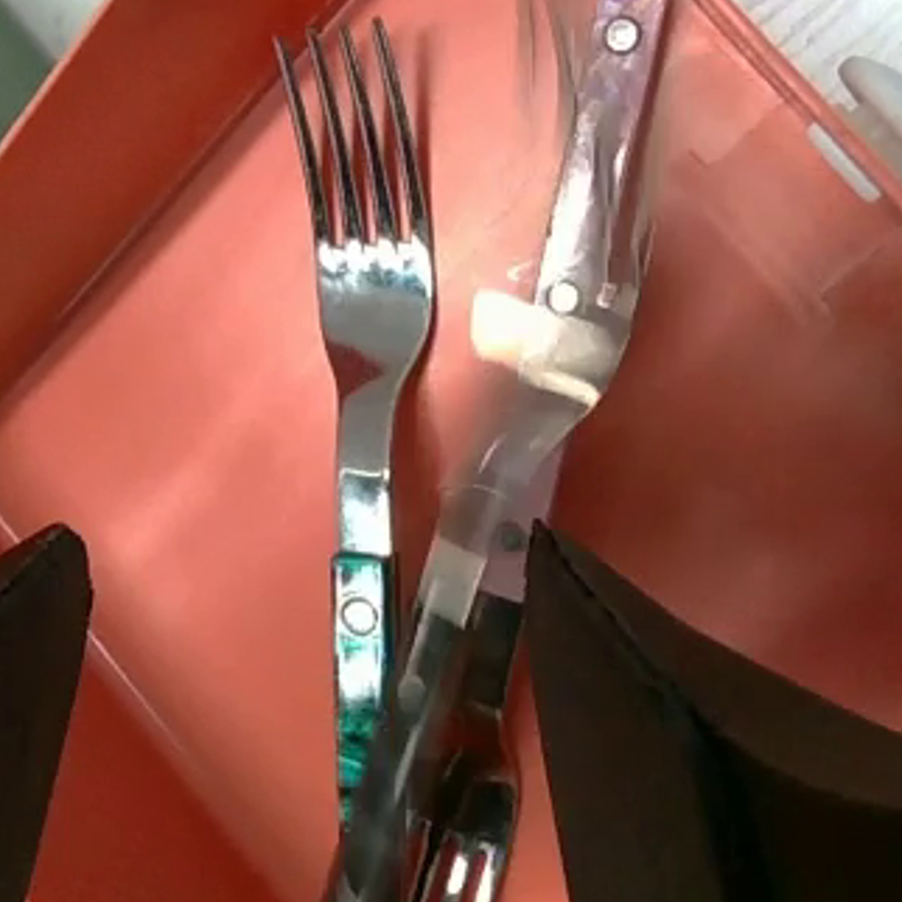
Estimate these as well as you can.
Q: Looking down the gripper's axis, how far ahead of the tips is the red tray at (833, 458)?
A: 3.9 centimetres
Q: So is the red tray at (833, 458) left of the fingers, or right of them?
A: right
